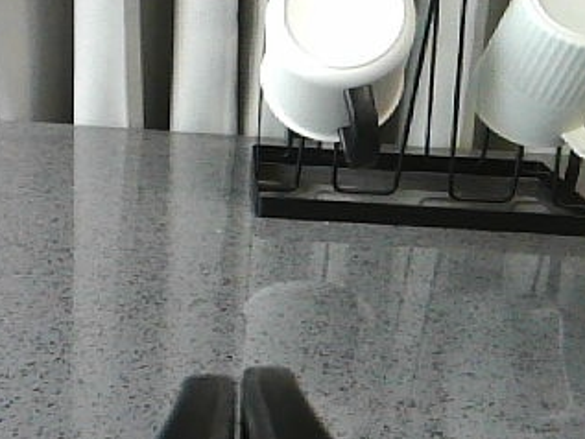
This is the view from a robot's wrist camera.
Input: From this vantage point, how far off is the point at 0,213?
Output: 55.2 cm
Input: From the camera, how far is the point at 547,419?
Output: 37.9 cm
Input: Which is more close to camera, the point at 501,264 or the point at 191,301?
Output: The point at 191,301
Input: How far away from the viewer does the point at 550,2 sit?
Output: 53.8 cm
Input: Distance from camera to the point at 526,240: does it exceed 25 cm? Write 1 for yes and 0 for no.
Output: 1
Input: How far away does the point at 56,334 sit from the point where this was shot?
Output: 41.2 cm
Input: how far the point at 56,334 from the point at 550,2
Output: 34.1 cm
